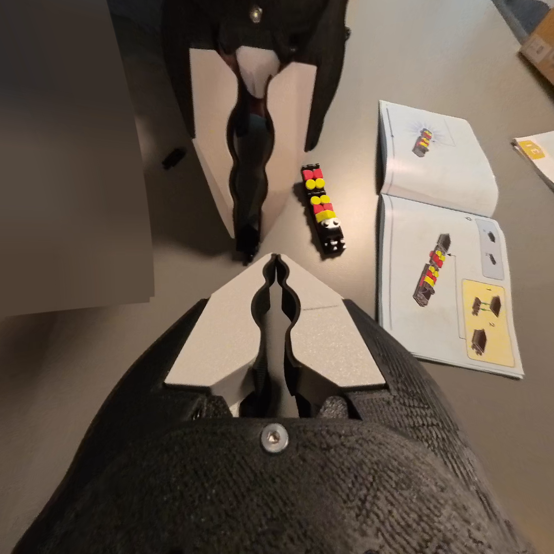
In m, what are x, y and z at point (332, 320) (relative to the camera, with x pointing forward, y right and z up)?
(0.086, 0.020, -0.016)

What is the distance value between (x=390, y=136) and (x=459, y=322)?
0.176 meters

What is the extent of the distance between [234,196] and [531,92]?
0.419 metres

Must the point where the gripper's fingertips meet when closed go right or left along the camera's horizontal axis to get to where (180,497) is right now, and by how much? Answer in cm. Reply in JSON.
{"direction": "left", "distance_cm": 1.7}

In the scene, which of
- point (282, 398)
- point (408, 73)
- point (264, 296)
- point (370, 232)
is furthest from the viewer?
point (408, 73)

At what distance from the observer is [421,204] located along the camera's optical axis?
20.4 cm

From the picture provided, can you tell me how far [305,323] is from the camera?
0.279 ft

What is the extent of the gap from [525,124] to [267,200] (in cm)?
34.1

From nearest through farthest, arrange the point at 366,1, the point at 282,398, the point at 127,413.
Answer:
the point at 127,413 → the point at 282,398 → the point at 366,1

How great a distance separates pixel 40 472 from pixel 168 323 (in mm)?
91

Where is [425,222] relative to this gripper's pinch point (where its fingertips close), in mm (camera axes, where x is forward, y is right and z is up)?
(40, 124, 32)

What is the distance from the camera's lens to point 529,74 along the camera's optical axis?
1.016 feet

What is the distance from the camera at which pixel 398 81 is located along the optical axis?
27.2cm

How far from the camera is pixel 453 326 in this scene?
0.168 metres

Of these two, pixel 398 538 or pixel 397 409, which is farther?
pixel 397 409

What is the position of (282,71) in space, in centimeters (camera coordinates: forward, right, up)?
(12.4, 0.3, 11.0)

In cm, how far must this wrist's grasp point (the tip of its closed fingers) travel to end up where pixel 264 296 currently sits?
5.4

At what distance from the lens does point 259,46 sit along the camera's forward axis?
129mm

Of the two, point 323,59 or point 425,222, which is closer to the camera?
point 323,59

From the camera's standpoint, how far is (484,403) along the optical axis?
153mm

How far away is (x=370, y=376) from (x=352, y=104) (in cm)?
28.5

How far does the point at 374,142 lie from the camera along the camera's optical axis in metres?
0.231

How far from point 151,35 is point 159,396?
1.194ft

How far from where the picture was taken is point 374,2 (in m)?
0.335

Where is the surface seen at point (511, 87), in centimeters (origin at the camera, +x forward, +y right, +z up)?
(29.4, 29.7, 24.0)

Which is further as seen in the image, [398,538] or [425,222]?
[425,222]

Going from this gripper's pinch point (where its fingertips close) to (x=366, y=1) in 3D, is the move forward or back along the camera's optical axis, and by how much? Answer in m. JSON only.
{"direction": "forward", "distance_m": 0.180}
